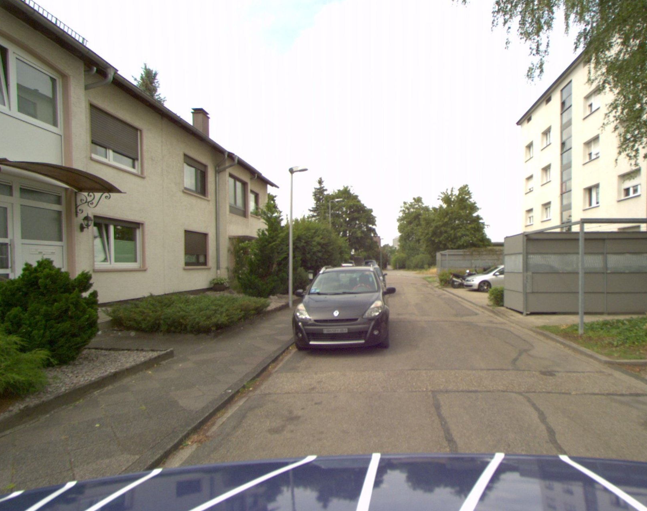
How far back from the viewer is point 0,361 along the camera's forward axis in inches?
147

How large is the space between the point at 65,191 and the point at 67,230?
2.58 ft

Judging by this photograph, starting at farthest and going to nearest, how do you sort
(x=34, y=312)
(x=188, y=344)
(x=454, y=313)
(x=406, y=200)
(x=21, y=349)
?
1. (x=406, y=200)
2. (x=454, y=313)
3. (x=188, y=344)
4. (x=34, y=312)
5. (x=21, y=349)

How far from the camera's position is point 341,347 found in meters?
5.99

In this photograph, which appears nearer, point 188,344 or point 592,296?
point 188,344

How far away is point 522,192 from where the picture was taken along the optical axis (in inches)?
1194

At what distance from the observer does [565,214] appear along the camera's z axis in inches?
910

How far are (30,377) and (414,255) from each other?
4744 cm

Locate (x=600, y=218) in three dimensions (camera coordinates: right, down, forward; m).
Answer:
(15.64, -2.09, 18.43)

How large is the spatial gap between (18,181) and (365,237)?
132ft

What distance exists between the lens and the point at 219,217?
16431mm

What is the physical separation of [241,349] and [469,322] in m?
6.23

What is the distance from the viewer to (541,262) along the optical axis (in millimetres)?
9178

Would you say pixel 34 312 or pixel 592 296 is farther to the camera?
pixel 592 296

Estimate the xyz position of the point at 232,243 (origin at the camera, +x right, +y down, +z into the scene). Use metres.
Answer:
(-3.65, -0.49, 16.29)

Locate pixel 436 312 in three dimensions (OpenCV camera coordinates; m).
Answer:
(3.86, 1.91, 11.65)

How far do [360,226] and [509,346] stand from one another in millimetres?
39849

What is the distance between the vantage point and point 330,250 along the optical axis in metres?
26.0

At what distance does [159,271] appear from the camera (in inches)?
495

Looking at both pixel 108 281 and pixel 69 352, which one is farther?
pixel 108 281

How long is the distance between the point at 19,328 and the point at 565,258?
35.8ft

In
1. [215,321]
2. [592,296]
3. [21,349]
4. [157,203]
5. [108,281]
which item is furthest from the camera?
[157,203]

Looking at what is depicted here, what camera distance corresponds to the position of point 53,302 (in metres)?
4.97
